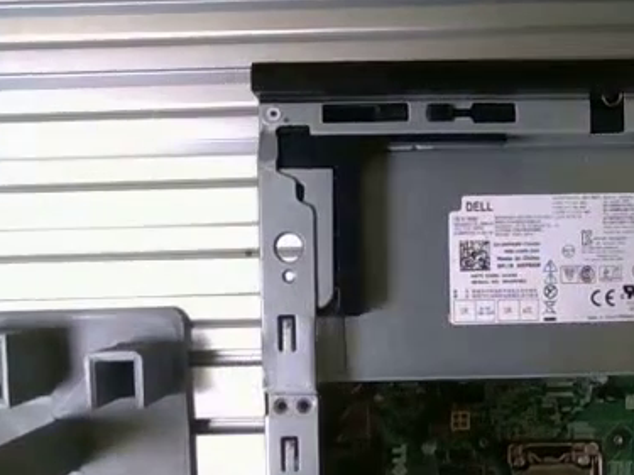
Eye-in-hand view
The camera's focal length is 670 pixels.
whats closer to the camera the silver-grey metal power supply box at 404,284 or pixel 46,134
silver-grey metal power supply box at 404,284

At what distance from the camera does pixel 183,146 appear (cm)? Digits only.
38.8

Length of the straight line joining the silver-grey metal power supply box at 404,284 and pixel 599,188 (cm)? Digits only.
7.2

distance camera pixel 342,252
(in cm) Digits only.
21.2

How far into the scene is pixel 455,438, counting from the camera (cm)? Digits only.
35.4

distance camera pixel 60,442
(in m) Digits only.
0.364

